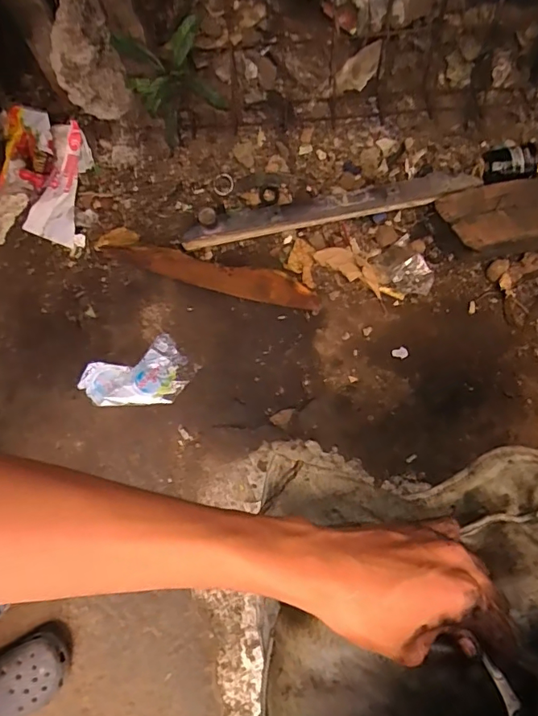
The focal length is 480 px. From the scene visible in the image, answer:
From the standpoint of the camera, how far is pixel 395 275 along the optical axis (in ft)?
3.045

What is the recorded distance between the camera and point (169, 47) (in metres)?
0.788

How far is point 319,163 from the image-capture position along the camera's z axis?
36.98 inches

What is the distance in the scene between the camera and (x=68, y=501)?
24.5cm

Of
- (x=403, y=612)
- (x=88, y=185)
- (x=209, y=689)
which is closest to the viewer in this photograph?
(x=403, y=612)

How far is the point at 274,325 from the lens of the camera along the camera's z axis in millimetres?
923

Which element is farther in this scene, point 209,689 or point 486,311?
point 486,311

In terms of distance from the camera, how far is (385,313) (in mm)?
931

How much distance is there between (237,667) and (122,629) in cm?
20.2

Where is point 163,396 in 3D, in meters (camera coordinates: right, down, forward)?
(-0.194, 0.070, 0.892)

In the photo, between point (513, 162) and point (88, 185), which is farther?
point (88, 185)

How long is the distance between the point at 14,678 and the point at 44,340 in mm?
567

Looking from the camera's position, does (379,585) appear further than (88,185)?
No

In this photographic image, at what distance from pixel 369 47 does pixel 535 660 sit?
92.2 cm

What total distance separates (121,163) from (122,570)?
0.912m

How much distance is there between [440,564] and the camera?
0.904 ft

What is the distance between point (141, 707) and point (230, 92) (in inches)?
42.23

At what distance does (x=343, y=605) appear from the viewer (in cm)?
26.6

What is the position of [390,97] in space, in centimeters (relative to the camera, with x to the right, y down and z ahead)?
(23.4, -50.4, 93.7)

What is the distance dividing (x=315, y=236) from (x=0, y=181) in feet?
2.115

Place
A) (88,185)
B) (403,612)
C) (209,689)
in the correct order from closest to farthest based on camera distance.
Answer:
(403,612) < (209,689) < (88,185)

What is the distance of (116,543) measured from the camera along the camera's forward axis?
24.8 cm

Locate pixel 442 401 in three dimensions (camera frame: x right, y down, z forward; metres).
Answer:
(0.318, 0.080, 0.888)
